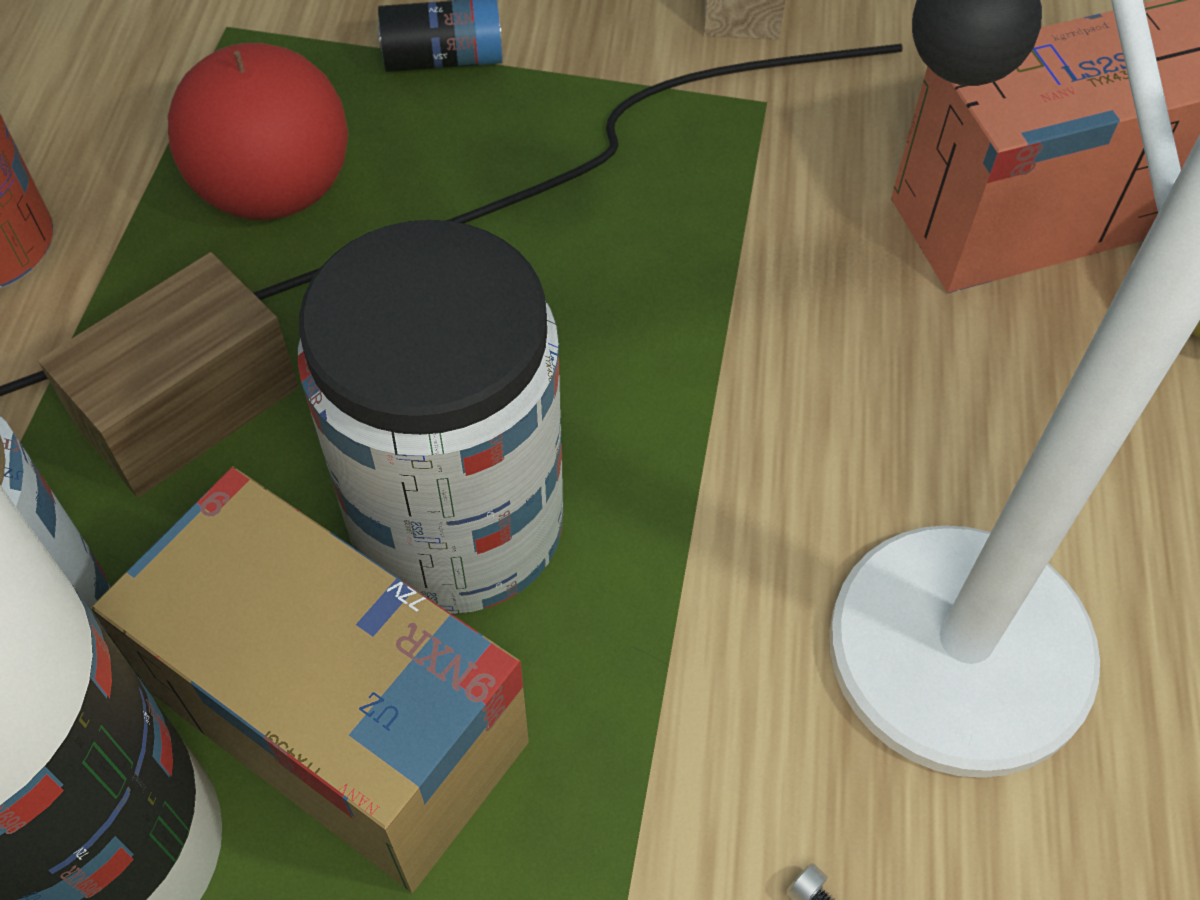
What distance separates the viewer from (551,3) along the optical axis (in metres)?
0.744

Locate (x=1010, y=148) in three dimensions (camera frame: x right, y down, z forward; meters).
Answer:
(0.170, -0.125, 0.560)

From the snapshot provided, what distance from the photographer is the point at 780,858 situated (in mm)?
496

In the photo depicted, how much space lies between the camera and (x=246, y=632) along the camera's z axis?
45.4cm

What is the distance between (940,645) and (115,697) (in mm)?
305

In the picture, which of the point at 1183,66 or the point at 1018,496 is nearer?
the point at 1018,496

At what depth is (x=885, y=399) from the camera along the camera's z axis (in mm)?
605

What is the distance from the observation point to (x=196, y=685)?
44.4 centimetres

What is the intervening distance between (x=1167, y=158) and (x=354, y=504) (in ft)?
0.952

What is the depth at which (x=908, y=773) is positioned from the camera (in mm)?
514

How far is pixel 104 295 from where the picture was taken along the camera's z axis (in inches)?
24.82

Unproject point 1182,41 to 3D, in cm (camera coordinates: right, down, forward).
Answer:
(25.6, -17.9, 59.5)

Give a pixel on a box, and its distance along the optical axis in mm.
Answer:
(321, 673), 447 mm

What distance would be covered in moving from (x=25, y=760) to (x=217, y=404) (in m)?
0.248

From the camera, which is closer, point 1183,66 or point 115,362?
point 115,362

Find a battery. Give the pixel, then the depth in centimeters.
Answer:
[439, 34], 68.7 centimeters

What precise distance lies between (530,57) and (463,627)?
37.7cm

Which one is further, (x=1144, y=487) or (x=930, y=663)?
(x=1144, y=487)

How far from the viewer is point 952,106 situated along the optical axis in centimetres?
58.5
